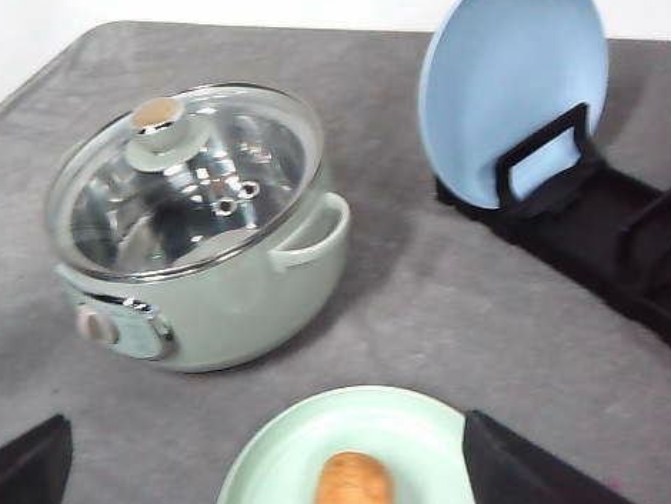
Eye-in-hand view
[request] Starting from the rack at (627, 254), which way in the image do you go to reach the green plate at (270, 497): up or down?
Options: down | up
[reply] down
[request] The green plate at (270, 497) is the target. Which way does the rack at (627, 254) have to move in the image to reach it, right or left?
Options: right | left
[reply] left
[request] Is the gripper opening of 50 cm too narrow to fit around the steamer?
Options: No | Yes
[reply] No
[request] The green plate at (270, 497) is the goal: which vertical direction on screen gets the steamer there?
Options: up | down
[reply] down
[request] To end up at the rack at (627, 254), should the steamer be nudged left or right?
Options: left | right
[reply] right
